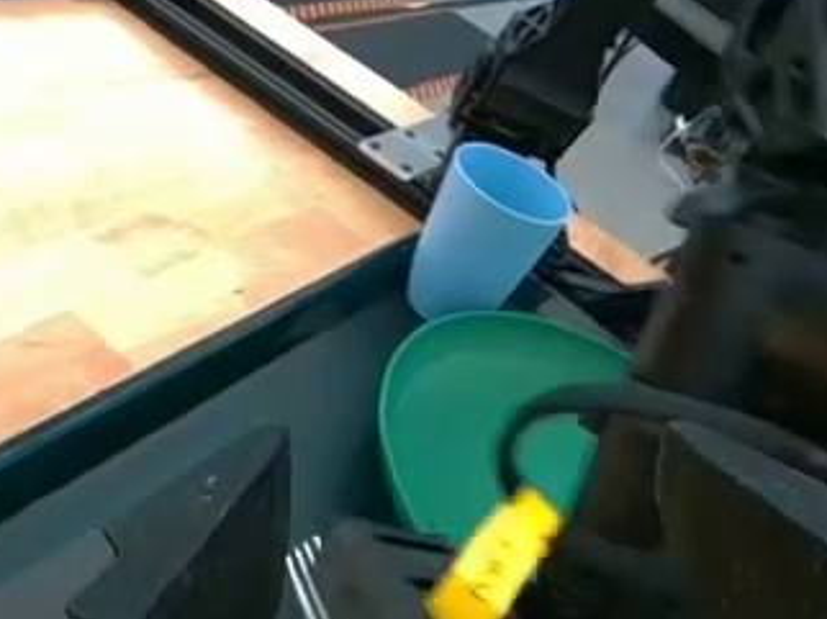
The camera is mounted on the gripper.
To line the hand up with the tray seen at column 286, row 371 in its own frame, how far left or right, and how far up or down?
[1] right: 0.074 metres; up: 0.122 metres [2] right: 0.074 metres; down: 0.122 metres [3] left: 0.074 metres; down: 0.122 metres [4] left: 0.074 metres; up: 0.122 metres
3
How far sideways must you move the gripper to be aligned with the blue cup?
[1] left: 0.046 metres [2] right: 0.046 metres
2
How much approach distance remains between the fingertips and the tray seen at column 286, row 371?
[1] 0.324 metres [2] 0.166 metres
1
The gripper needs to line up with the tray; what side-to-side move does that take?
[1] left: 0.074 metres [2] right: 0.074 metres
1
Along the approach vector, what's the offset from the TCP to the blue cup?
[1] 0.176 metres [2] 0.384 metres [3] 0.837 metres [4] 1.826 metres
2
